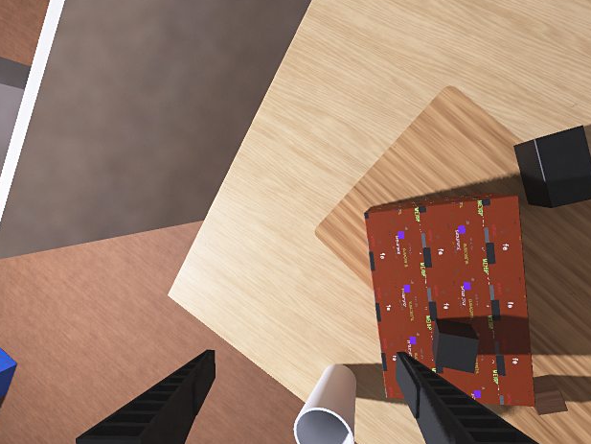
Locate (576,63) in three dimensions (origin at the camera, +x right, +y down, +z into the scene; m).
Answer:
(0.303, -0.170, 0.341)

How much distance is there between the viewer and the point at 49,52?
1.189 ft

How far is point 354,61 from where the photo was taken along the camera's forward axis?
1.343 feet

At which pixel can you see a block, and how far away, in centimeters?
[455, 345], 28.7 centimeters

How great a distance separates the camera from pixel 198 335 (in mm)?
1641

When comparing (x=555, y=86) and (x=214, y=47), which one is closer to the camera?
(x=555, y=86)

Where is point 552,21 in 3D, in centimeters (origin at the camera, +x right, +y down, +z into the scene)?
(27.8, -21.7, 34.4)

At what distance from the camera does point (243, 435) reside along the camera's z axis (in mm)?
1628

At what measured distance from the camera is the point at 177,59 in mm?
522

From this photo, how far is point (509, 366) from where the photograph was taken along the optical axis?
1.000 ft

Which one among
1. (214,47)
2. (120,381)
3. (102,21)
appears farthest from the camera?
(120,381)

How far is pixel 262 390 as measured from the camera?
1.562 meters

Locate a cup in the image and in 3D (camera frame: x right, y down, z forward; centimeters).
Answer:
[323, 424], at (3.7, 26.4, 41.3)

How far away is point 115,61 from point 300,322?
448mm

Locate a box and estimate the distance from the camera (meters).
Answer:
[455, 285], 0.311 meters

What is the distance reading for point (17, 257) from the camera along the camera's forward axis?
1.993 meters

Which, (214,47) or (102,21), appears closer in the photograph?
(102,21)

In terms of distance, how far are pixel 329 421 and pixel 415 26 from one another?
1.678 feet

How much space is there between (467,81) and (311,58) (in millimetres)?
196

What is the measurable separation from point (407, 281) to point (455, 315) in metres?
0.056
